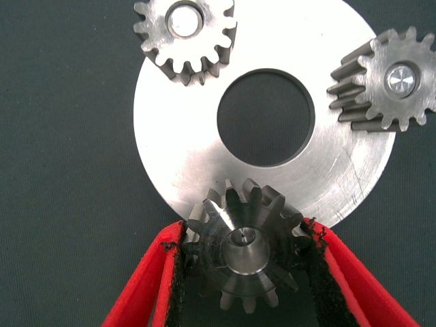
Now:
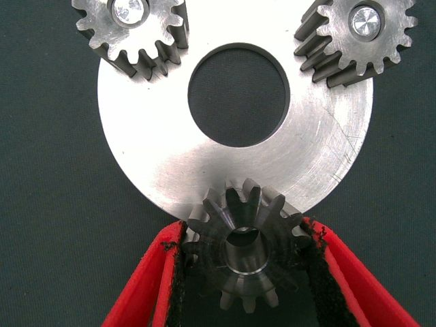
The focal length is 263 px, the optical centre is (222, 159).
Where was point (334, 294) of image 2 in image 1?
on the gripper
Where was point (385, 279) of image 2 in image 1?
hidden
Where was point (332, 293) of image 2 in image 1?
on the gripper
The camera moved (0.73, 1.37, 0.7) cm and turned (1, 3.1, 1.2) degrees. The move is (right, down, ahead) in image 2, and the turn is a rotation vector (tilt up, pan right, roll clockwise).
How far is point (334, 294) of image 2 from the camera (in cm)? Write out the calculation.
Same point in image 1: it moves with the camera, so can't triangulate
Estimated depth ≈ 6.8 cm
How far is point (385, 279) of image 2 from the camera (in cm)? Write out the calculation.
Same point in image 1: hidden, so can't triangulate
Estimated depth ≈ 15.3 cm
